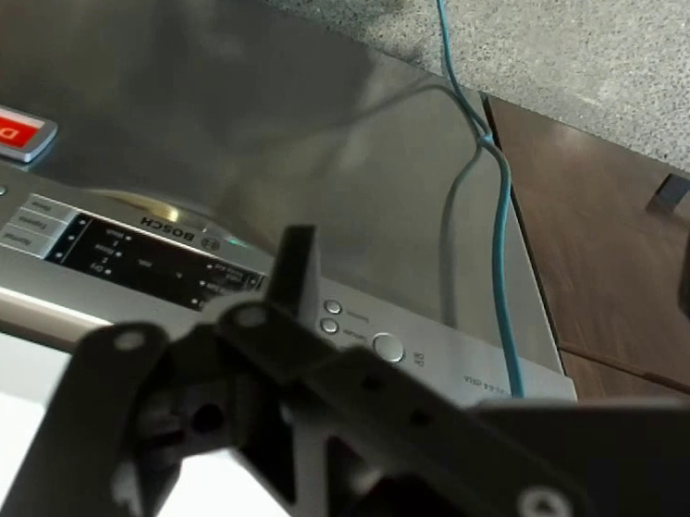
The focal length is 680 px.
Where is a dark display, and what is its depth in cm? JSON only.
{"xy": [117, 254], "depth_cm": 40.5}
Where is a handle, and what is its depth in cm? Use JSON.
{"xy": [675, 187], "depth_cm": 94.7}
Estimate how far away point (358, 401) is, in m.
0.087
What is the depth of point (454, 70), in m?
1.114
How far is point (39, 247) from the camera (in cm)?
38.8
